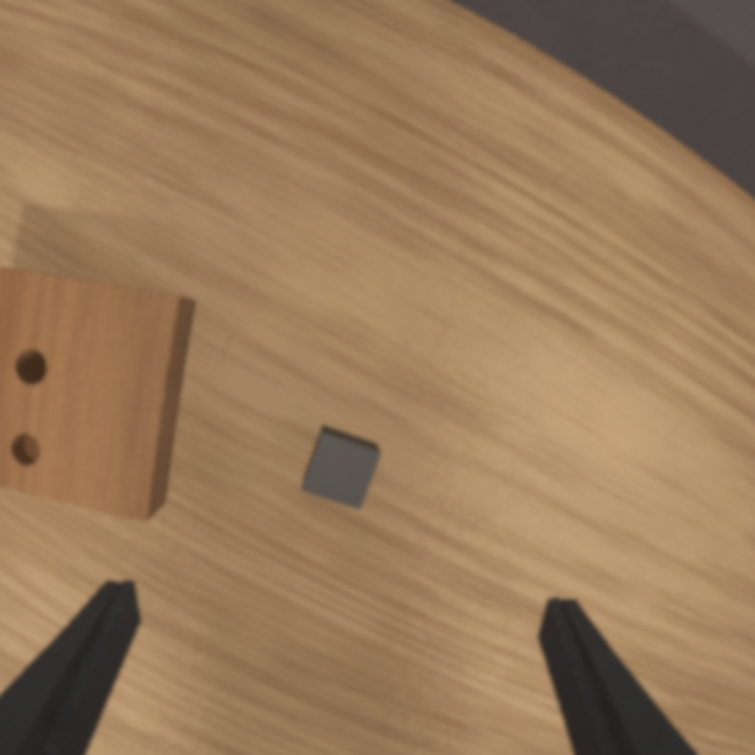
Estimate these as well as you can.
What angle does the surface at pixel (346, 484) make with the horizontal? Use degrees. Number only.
0
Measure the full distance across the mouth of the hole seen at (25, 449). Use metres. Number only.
0.012
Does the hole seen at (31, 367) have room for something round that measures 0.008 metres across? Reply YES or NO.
YES.
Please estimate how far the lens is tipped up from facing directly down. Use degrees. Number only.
6
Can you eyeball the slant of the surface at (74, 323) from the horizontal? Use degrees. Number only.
0
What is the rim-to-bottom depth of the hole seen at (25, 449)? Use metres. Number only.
0.011
